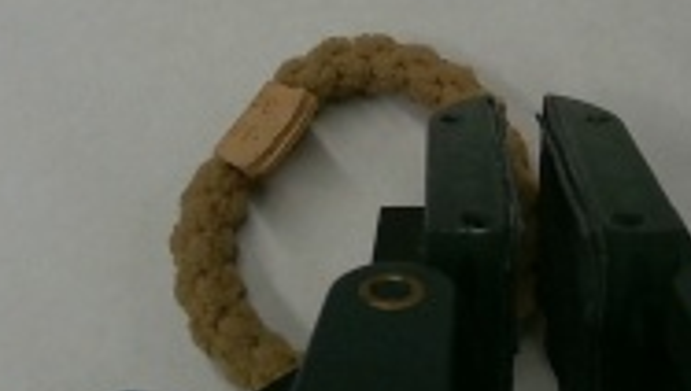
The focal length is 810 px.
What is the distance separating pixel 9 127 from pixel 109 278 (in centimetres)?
3.8

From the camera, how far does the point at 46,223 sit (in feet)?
0.45

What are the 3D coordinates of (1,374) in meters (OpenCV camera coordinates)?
(-0.050, 0.026, 0.129)

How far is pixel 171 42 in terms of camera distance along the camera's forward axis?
0.14m

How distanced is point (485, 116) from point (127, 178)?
69 mm

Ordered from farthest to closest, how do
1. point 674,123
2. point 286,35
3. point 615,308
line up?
point 286,35, point 674,123, point 615,308

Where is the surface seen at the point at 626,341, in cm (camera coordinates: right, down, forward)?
(2.5, 1.3, 7.2)

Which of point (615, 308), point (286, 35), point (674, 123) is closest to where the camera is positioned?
point (615, 308)

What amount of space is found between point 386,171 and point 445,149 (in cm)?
3.8

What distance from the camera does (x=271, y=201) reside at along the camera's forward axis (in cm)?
12.5

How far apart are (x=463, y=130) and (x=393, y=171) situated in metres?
0.04

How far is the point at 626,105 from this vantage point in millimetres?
116

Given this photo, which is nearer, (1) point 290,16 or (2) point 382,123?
(2) point 382,123

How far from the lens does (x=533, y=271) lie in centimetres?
9.0

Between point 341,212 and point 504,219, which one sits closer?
point 504,219

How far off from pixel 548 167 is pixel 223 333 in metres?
0.04

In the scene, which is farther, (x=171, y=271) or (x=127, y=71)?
(x=127, y=71)

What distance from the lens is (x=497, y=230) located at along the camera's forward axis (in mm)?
73

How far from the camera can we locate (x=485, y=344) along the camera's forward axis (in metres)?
0.07

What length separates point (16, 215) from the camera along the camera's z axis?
140 millimetres

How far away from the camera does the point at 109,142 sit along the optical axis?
0.14 metres

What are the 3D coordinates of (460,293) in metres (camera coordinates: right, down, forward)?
(0.011, 0.009, 0.074)

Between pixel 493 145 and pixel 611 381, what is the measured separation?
0.03 metres
